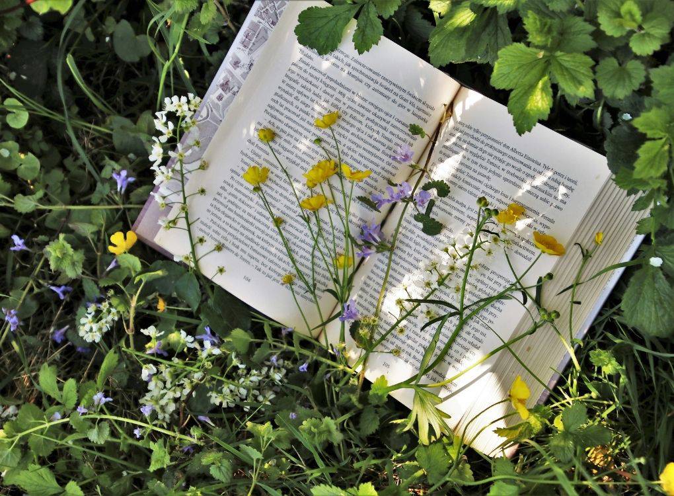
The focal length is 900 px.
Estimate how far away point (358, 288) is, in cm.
61.1
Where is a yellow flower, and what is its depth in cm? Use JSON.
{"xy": [519, 397], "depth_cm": 55.1}
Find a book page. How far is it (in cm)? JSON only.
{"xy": [503, 183], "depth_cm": 58.7}
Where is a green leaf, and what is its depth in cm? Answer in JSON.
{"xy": [324, 26], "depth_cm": 57.0}
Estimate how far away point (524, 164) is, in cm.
58.4
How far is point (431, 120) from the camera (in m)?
0.600
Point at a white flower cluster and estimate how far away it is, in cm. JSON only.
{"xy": [251, 384], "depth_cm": 60.4}
